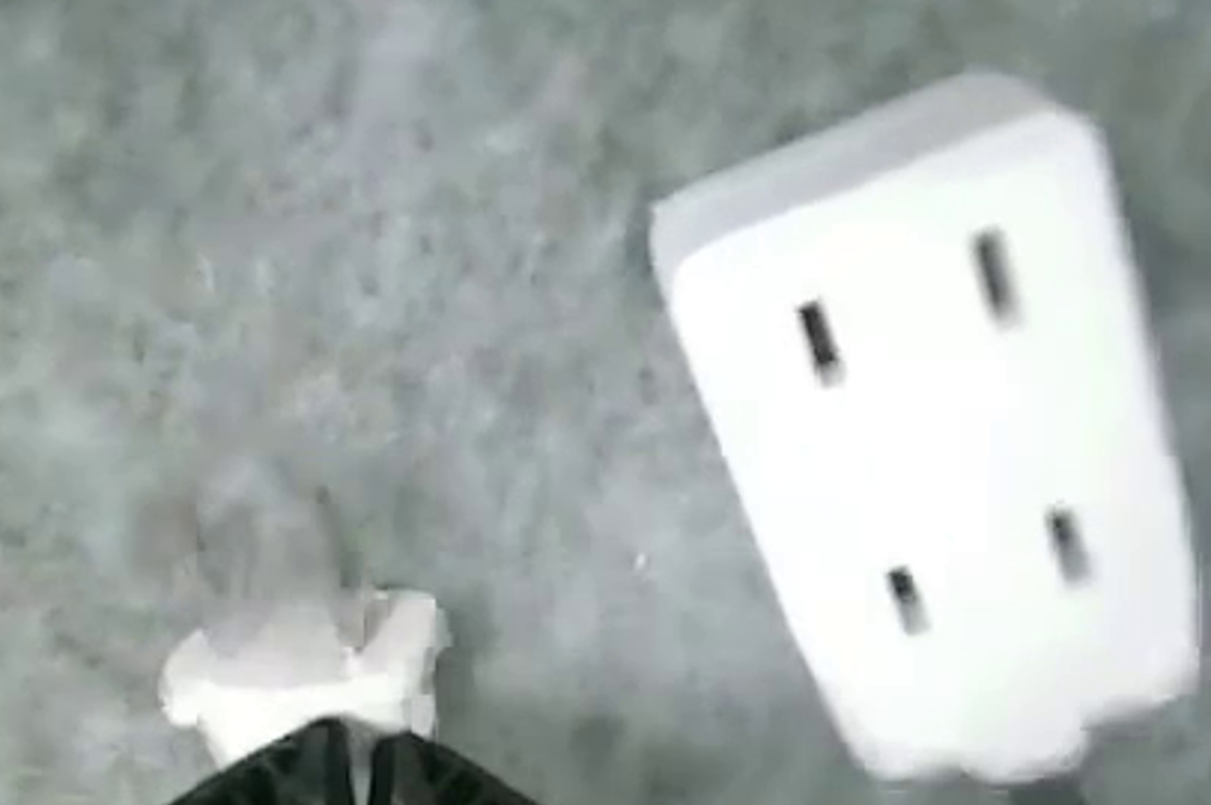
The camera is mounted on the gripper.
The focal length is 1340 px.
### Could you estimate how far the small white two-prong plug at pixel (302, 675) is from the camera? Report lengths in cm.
around 12.0 centimeters

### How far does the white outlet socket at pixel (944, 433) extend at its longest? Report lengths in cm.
around 5.3 centimeters

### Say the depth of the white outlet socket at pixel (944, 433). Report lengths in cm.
around 9.8 centimeters

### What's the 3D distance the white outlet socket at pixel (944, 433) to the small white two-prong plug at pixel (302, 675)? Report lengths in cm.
around 5.8 centimeters

